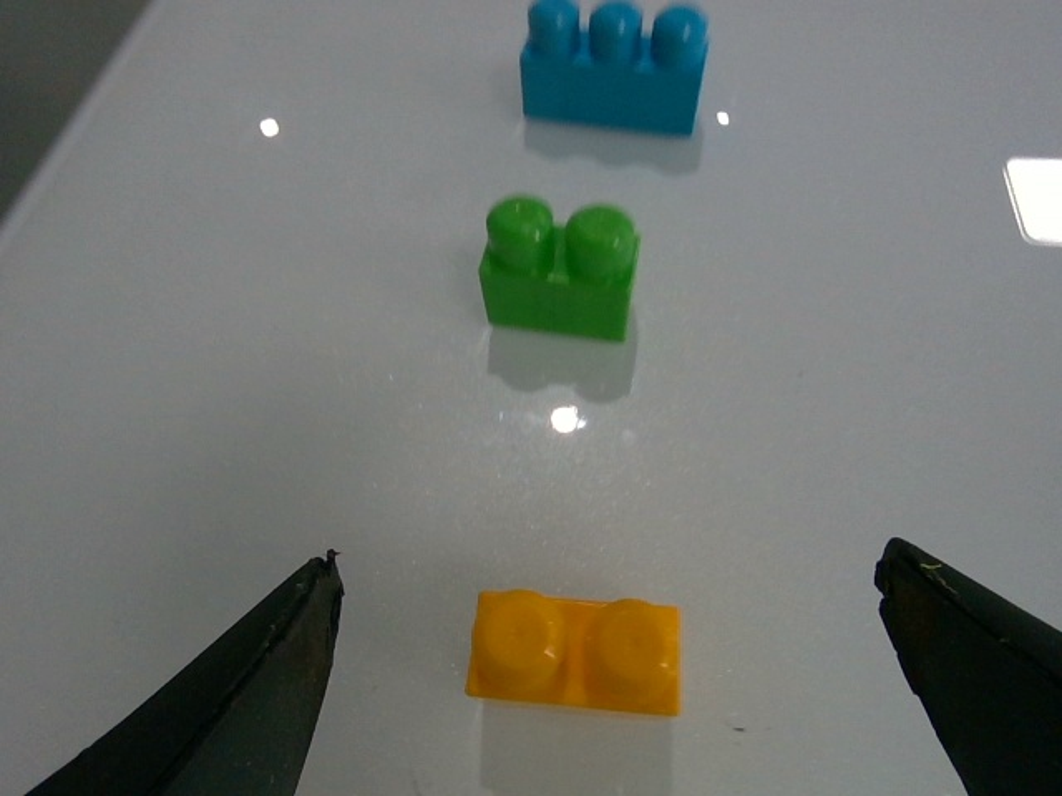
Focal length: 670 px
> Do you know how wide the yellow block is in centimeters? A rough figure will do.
3 cm
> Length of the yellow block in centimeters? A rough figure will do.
6 cm
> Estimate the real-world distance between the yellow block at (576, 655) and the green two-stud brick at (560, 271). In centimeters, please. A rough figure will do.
15 cm
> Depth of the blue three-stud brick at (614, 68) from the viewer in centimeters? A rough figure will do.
34 cm
